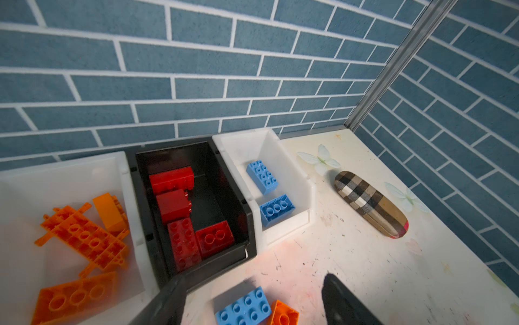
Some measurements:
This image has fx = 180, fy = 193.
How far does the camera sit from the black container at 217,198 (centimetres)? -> 31.3 cm from the camera.
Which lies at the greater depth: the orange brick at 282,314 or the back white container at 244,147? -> The back white container is the farther one.
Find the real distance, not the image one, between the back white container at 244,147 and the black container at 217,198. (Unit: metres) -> It comes to 0.103 m.
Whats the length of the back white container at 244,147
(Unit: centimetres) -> Somewhere around 18.2 cm.
